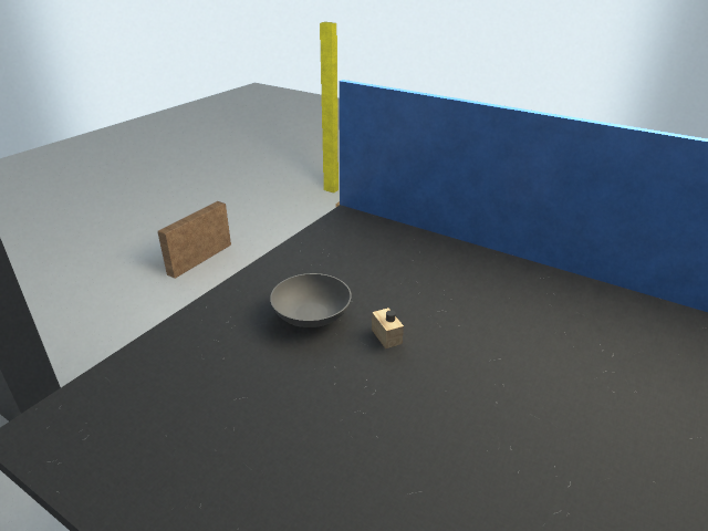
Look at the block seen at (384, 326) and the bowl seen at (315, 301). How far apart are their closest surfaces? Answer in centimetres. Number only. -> 5.7
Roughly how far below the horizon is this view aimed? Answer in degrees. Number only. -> 32
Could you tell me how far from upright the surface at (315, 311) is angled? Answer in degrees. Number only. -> 90
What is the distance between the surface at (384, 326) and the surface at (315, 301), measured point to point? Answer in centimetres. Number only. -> 22.1
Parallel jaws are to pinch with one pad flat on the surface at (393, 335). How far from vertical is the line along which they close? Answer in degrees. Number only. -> 89
